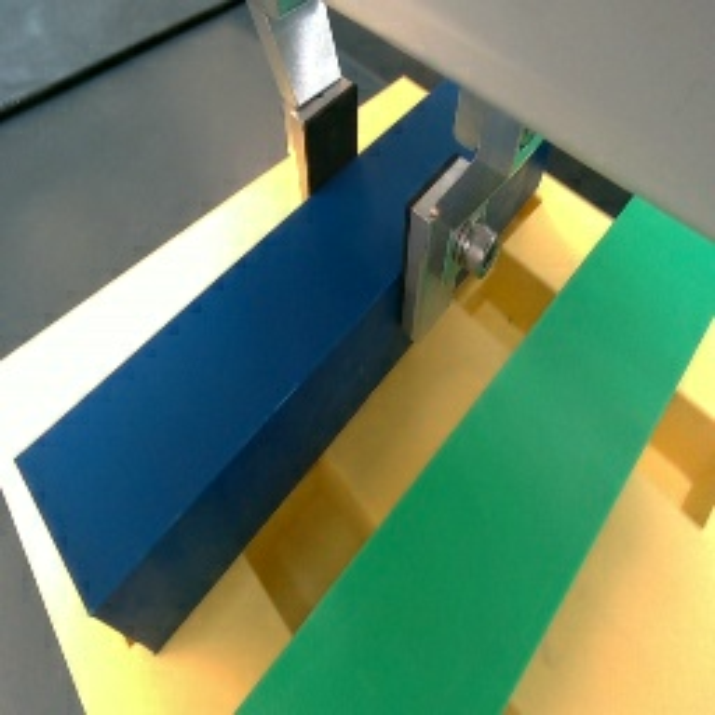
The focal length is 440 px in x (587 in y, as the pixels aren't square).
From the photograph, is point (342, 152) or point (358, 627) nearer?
point (358, 627)

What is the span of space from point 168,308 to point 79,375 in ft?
0.12

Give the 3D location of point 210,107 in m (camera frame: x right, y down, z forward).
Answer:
(-0.104, -0.141, 0.325)

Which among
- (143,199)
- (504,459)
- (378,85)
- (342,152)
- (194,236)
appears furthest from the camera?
(378,85)

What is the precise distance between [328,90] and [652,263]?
0.367 ft

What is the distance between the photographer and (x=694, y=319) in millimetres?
129

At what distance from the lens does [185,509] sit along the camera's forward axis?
92mm

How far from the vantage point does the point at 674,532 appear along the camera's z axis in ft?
0.42

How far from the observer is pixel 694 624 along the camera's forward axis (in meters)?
0.12

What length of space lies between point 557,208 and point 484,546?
0.14 metres

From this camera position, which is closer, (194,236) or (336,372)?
(336,372)

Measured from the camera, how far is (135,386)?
105 millimetres

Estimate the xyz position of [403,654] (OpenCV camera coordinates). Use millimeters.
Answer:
(11, 47, 90)

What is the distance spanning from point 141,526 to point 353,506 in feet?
0.22

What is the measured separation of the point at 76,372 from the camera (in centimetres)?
15.3

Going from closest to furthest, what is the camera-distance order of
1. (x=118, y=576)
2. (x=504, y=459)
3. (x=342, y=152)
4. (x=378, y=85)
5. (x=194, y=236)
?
(x=118, y=576) < (x=504, y=459) < (x=342, y=152) < (x=194, y=236) < (x=378, y=85)

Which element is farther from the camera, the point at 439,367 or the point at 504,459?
the point at 439,367

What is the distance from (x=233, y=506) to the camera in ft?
0.35

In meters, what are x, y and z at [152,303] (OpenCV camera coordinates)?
(-0.077, -0.016, 0.169)

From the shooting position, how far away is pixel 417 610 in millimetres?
94

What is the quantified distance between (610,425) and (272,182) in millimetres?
155

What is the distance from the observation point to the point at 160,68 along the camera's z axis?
0.35 m

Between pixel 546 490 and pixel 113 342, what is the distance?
5.83 inches
